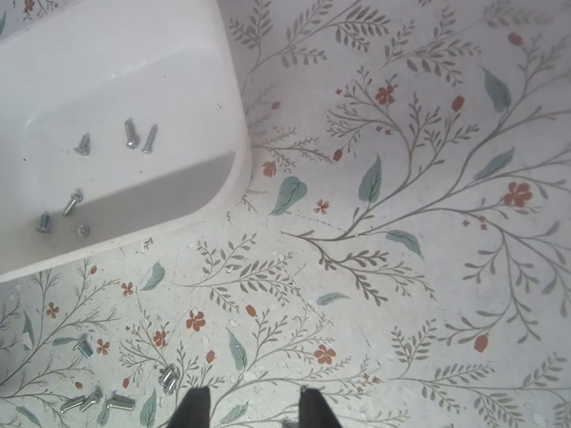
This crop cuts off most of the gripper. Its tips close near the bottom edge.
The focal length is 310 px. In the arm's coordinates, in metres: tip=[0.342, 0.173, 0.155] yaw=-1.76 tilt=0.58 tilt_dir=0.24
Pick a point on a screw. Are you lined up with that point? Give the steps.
Screw: at (151, 138)
Where the gripper would land: (304, 316)
Offset right in the image ≈ -0.128 m
Offset up in the image ≈ 0.137 m
Image right, in the arm's axes = (cos(yaw), sin(yaw)) = (cos(-1.76), sin(-1.76)) = (-0.188, -0.982)
Image up, in the arm's axes = (-sin(yaw), cos(yaw)) = (0.982, -0.188)
Move = offset right * image right + offset up * image up = -0.128 * (-0.188, -0.982) + 0.137 * (0.982, -0.188) = (0.159, 0.100) m
Target = tip + move = (0.342, 0.173) + (0.159, 0.100) = (0.501, 0.273) m
Distance to move = sqrt(0.159^2 + 0.100^2) = 0.188 m
Lined up (within 0.02 m)? 0.188 >= 0.02, so no
